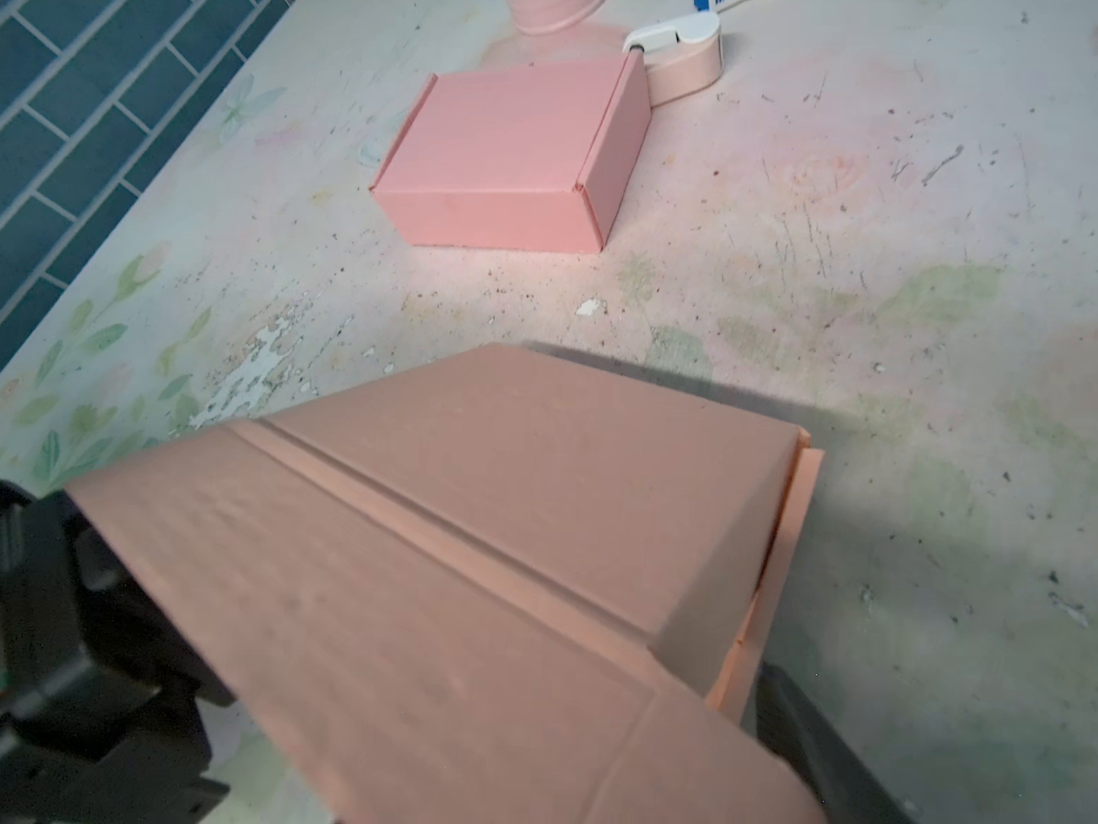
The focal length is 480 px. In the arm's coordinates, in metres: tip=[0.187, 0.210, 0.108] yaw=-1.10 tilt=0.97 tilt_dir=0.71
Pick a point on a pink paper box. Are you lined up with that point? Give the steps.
Pink paper box: at (516, 145)
Where the gripper would land, going straight down: (691, 686)
Error right in the picture ≈ -0.071 m
Error up in the picture ≈ 0.259 m
Picture right, in the arm's axes = (cos(yaw), sin(yaw)) = (cos(-1.10), sin(-1.10)) = (0.454, -0.891)
Picture up, in the arm's axes = (-sin(yaw), cos(yaw)) = (0.891, 0.454)
Move = error right × picture right + error up × picture up = -0.071 × (0.454, -0.891) + 0.259 × (0.891, 0.454) = (0.199, 0.181) m
New position = tip + move = (0.187, 0.210) + (0.199, 0.181) = (0.386, 0.391) m
Distance to move = √(0.199² + 0.181²) = 0.269 m
Lined up (within 0.02 m)? 0.269 ≥ 0.02, so no
